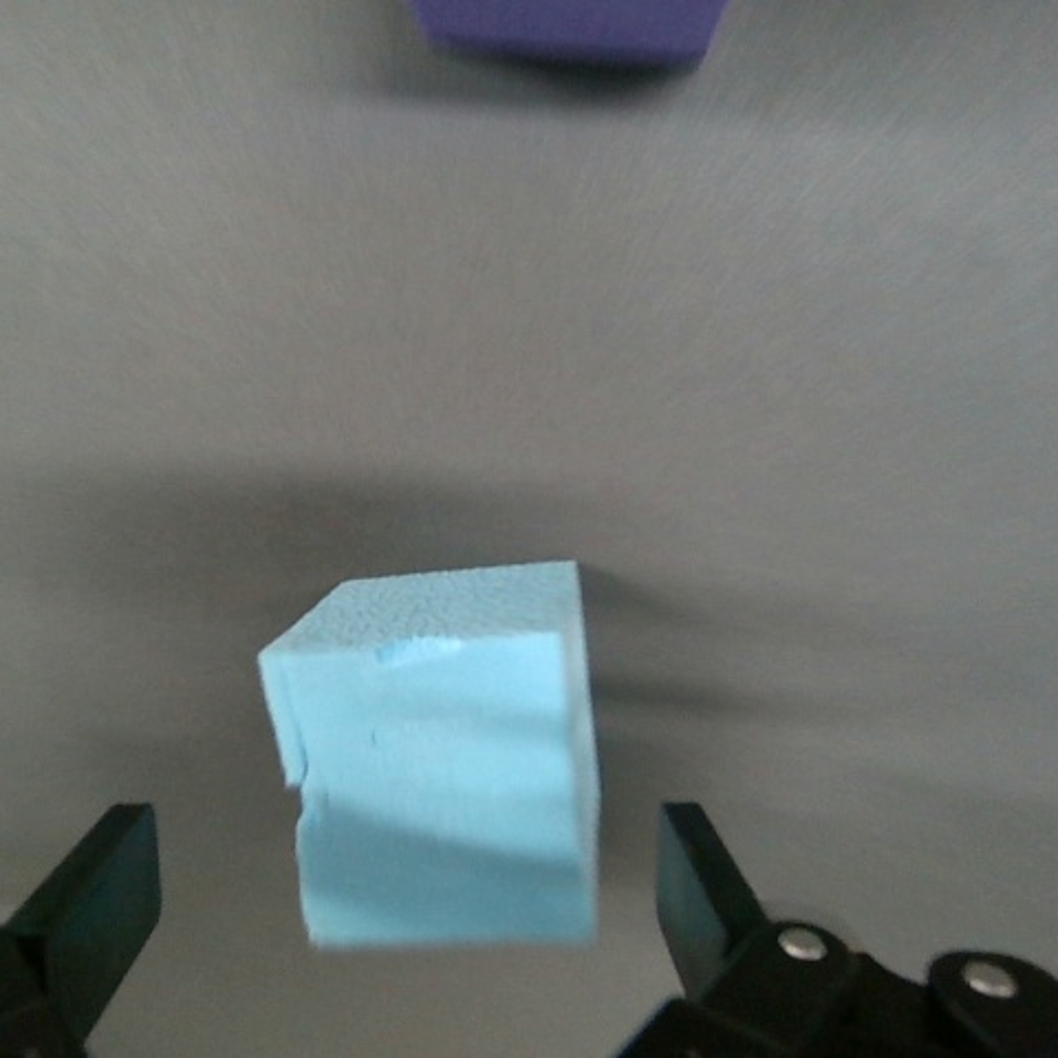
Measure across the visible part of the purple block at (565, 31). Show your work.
True span ≈ 6.1 cm
Opposite edges: (426, 31), (713, 31)
Span in the image = 713 - 426 = 287 px
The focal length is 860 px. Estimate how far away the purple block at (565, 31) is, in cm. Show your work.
Depth = focal length · true span / span in the image = 860 · 6.1 / 287 = 18.3 cm
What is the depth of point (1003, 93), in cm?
17.9
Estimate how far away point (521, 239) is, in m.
0.199
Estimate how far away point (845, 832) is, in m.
0.214
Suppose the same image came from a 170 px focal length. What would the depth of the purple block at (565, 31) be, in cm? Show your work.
Depth = focal length · true span / span in the image = 170 · 6.1 / 287 = 3.6 cm
